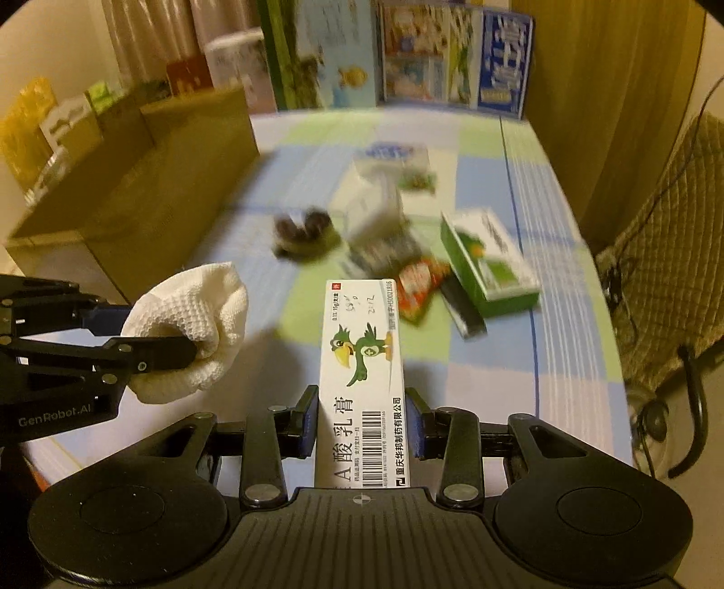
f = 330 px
Q: Which is closer to where the photo was taken from, point [528, 177] or the green parrot at [361, 370]?
a) the green parrot at [361, 370] b) point [528, 177]
A: a
Q: What distance separates point [612, 318] from the green parrot at [361, 370]?
a) 278 mm b) 465 mm c) 778 mm
A: c
Q: Would point [268, 264] be more than 780 mm from the camera in this shot?
a) No b) Yes
A: a
